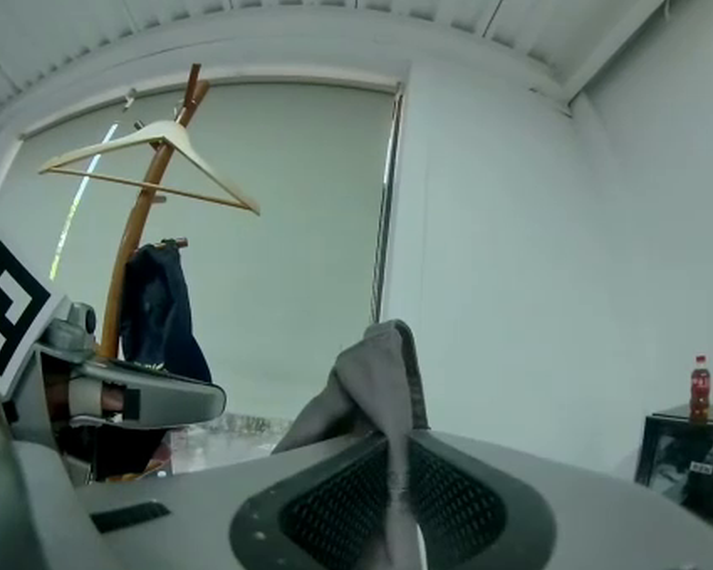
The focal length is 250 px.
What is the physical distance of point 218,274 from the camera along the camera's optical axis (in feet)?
3.141

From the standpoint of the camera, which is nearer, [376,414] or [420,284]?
[376,414]

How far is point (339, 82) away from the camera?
125.0 cm

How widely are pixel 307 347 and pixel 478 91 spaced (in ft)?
4.715

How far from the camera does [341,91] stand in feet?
4.117

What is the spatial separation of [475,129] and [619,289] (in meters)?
0.945

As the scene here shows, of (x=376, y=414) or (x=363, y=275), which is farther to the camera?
(x=363, y=275)

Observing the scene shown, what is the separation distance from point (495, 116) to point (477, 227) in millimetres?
669

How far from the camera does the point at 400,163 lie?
0.903 m

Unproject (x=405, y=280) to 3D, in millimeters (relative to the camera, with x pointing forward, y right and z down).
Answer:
(746, 144, -14)

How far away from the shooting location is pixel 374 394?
0.100 meters

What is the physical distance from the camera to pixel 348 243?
1.006 meters

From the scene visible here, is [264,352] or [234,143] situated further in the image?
[234,143]

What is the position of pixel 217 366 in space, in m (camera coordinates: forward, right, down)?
(0.868, -0.522, 0.289)

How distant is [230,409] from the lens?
0.831 meters

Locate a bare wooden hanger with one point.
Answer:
(153, 158)

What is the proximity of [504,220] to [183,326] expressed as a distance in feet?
3.180

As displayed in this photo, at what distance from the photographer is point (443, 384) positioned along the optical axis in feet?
2.186
